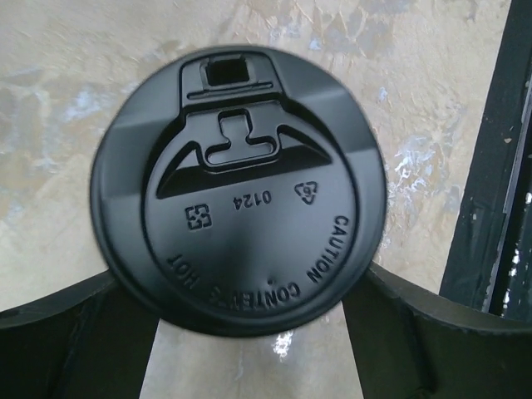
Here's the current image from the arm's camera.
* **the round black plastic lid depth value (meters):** 0.086
